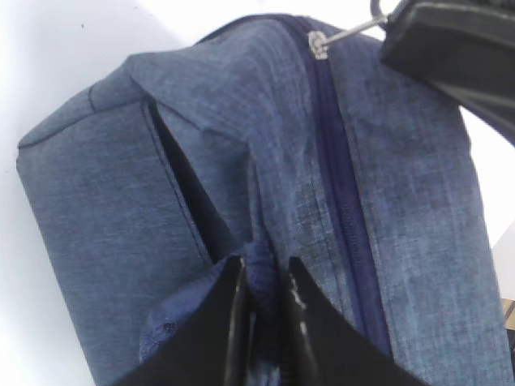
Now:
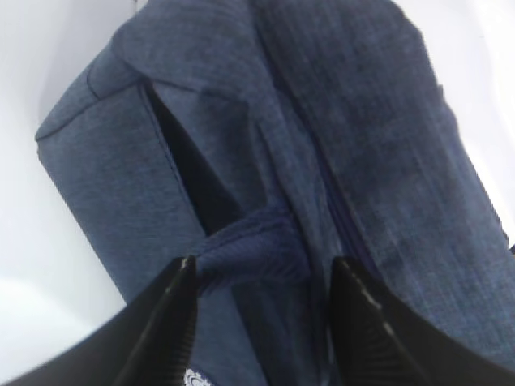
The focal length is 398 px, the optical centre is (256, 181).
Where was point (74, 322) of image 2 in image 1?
[28, 359]
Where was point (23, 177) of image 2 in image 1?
out of view
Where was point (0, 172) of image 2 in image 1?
out of view
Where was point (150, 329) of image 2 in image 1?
on the gripper
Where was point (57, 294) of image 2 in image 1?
[11, 328]
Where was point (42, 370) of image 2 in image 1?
on the gripper
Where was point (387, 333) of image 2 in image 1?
on the gripper
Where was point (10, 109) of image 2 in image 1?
out of view
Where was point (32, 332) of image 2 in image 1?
out of view
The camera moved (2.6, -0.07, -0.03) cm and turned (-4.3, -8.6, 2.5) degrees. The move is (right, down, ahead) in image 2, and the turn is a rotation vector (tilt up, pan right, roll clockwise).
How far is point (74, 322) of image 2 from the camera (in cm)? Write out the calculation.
Same point in image 1: (28, 359)
Lens distortion: small
Without the rotation = (28, 359) rotated by (4.3, 8.6, -2.5) degrees = (113, 321)
Shift in x = 113 - 74 = 39 px
Pixels from centre = 113 - 256 = -143 px
Depth = (focal length · move right - pixels from centre · move ahead) / shift = (398 · 2.6 - (-143) · (-0.03)) / 39 = (1034.8 - 4.29) / 39 = 1030.51 / 39 = 26.4 cm
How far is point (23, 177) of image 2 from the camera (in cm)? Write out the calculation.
Same point in image 1: out of view, so can't triangulate
Depth by eye ≈ 24.3 cm
